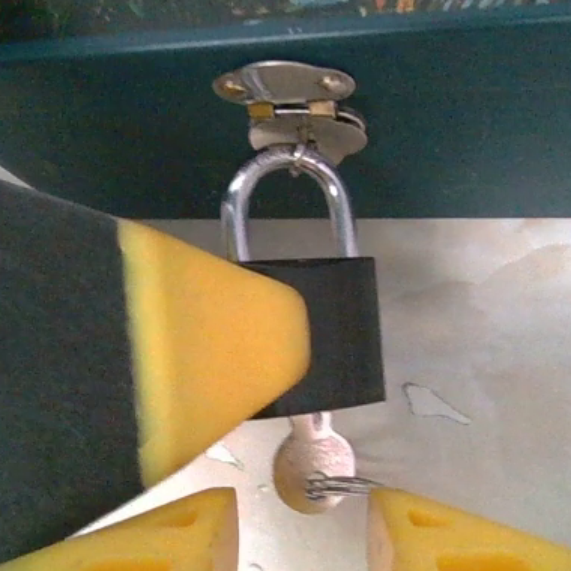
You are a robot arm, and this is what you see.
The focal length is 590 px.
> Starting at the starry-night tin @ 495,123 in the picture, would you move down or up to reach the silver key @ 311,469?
down
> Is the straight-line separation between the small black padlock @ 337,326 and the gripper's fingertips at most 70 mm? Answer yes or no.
Yes.
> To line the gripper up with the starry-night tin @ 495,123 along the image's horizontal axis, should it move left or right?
right
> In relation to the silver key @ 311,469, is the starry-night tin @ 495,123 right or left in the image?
right
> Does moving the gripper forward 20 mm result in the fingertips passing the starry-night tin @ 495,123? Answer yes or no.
No.
